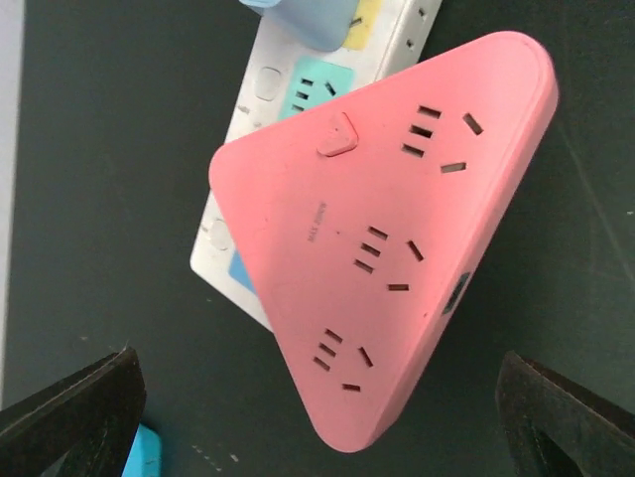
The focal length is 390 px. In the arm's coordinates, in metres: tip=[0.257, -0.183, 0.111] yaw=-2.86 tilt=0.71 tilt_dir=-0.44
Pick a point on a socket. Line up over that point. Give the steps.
Socket: at (362, 238)
Spot straight below the gripper: (389, 340)
Offset right in the picture ≈ -0.009 m
Offset up in the picture ≈ 0.035 m
Picture right, in the arm's axes = (cos(yaw), sin(yaw)) = (cos(-2.86), sin(-2.86)) = (-0.961, -0.278)
Picture up, in the arm's axes = (-sin(yaw), cos(yaw)) = (0.278, -0.961)
Move = offset right * picture right + offset up * picture up = -0.009 * (-0.961, -0.278) + 0.035 * (0.278, -0.961) = (0.018, -0.031) m
Target = tip + move = (0.257, -0.183) + (0.018, -0.031) = (0.275, -0.214) m
Length of the move = sqrt(0.018^2 + (-0.031)^2) = 0.036 m
Lined up before moving (within 0.02 m)? 0.036 >= 0.02, so no
